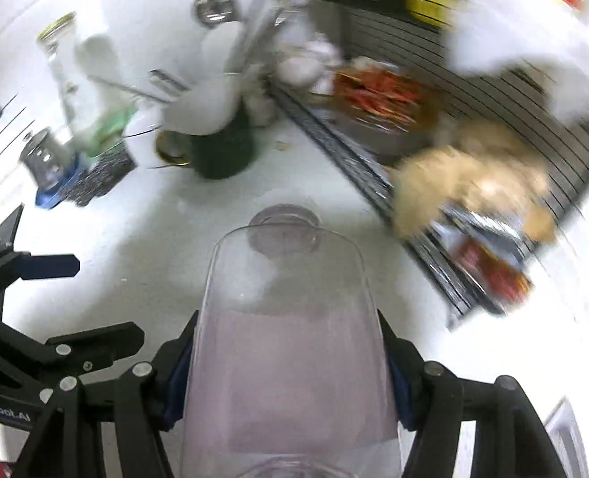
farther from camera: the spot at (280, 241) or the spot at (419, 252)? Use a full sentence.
Measured from the camera, the farther of the spot at (280, 241) and the spot at (419, 252) is the spot at (419, 252).
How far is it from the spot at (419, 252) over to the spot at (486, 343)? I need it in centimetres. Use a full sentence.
The spot at (419, 252) and the spot at (486, 343) sit about 10.1 cm from each other.
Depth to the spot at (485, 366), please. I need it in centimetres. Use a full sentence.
The z-distance from the camera to the spot at (485, 366) is 16.0 cm.
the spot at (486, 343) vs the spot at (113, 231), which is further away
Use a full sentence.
Between the spot at (486, 343) and the spot at (113, 231), the more distant from the lens is the spot at (113, 231).
